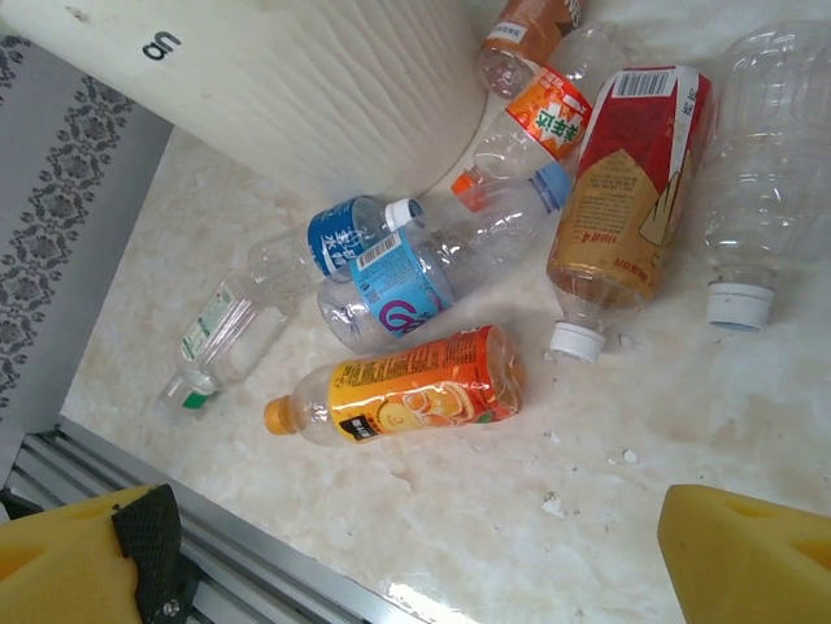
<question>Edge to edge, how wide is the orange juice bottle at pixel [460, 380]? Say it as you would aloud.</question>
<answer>Two inches.</answer>
